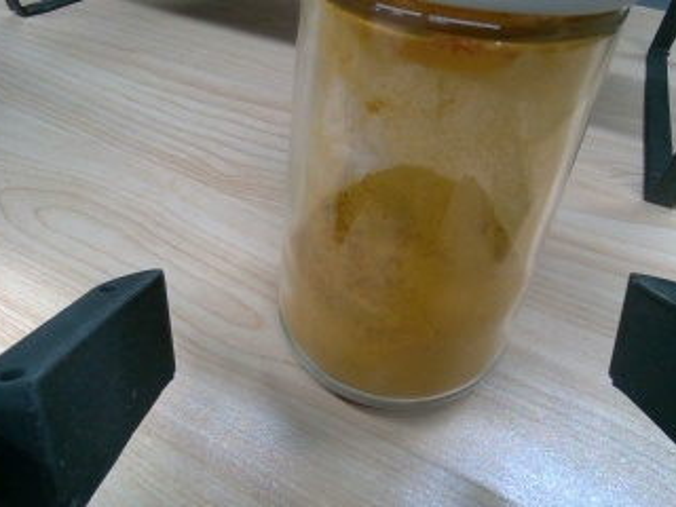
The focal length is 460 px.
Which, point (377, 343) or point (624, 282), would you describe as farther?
point (624, 282)

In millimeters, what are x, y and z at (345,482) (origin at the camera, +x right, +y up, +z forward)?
(1, -41, 81)

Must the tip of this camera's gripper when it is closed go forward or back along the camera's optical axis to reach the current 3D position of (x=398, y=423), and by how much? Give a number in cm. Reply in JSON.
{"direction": "back", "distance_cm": 2.2}

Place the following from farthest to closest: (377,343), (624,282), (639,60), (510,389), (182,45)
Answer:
(639,60) > (182,45) > (624,282) > (510,389) > (377,343)

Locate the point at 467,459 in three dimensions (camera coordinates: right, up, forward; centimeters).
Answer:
(2.5, -3.9, 8.6)

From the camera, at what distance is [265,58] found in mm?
204

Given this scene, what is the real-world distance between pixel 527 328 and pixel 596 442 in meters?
0.028

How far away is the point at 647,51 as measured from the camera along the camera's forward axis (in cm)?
23.8

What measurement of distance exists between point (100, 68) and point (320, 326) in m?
0.167

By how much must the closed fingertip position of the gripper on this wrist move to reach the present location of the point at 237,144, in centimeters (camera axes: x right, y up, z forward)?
(-4.5, 4.3, 4.3)

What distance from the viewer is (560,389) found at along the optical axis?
0.097 metres

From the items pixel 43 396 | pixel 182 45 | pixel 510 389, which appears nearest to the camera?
pixel 43 396

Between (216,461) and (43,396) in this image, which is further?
(216,461)

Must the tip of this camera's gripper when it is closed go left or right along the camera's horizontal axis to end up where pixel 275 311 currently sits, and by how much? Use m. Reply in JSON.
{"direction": "left", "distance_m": 0.026}

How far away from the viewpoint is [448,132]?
0.169 feet

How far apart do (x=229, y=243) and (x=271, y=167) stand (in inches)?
1.43

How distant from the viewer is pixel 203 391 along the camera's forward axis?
9.2 centimetres

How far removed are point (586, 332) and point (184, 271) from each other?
3.86 inches

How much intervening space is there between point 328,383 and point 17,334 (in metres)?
0.066

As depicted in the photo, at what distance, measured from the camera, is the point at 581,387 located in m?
0.097

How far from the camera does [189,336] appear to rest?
0.330ft

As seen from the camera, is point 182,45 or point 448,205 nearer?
point 448,205

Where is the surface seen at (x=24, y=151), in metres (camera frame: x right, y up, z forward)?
(-0.097, 0.032, 0.144)

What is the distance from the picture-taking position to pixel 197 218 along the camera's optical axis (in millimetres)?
128

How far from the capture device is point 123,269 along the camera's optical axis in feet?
0.370

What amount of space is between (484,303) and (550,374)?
0.041 m

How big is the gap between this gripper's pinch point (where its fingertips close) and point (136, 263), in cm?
6.2
